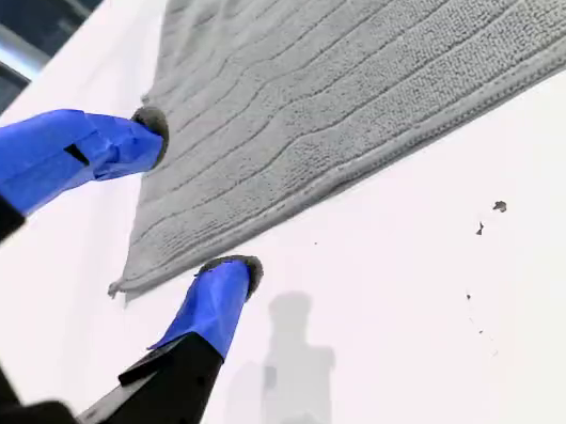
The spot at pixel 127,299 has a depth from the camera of 229 mm.
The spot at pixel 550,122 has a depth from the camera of 137 mm.
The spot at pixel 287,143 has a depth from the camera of 205 mm.
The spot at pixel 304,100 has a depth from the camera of 211 mm.
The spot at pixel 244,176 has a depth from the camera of 214 mm.
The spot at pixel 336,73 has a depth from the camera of 205 mm.
